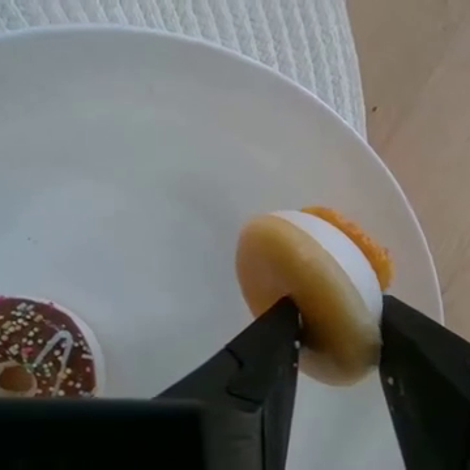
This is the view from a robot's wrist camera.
TCP to the orange donut at x=321, y=294, side/vertical/depth components, in inches? Answer: Left: 0.1 in, up: 0.5 in, back: 0.6 in
How far in front of the end effector tip, along its axis, is the white plate at x=59, y=183, in inches? Answer: 0.7 in
Where does the white plate at x=59, y=183 lie vertically with respect to the gripper's line of approach, according to the wrist camera, in inches? Answer: Up: 1.2 in
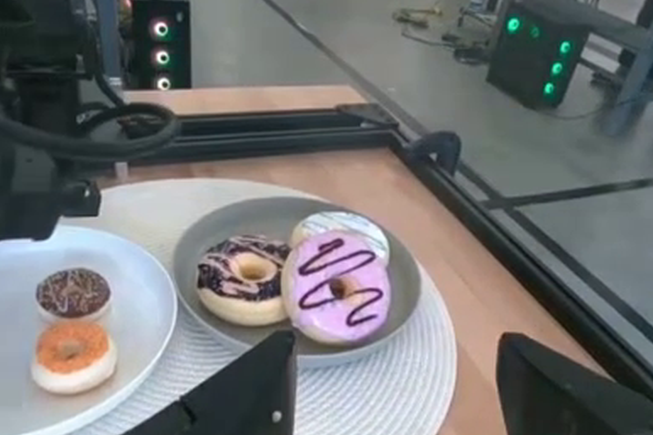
How far in front of the end effector tip, along its axis, is the dark-and-white donut at x=244, y=276, in inches? Answer: 11.1 in
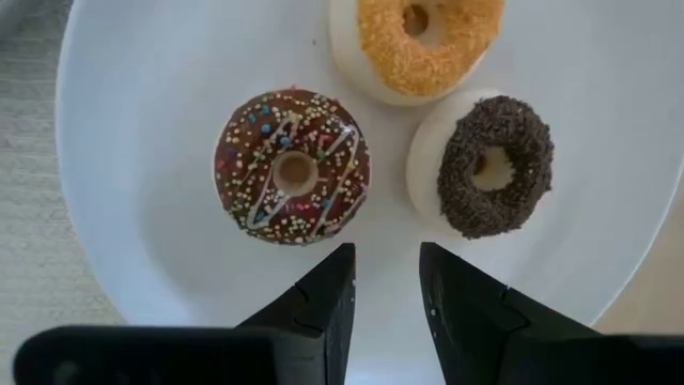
How far in front of the end effector tip, along its axis, is the dark chocolate-crumb donut at x=492, y=165, in inches? Answer: 0.6 in
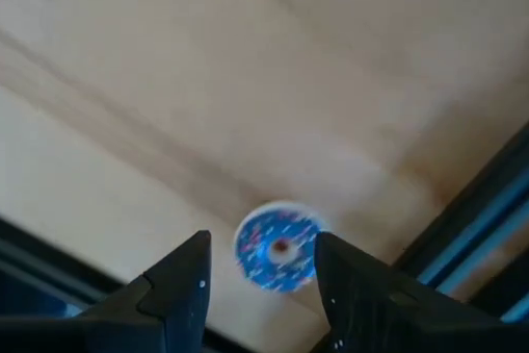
How far in front of the end effector tip, along its axis, is the purple-blue sprinkled donut at x=281, y=250, in inches? Answer: 3.0 in
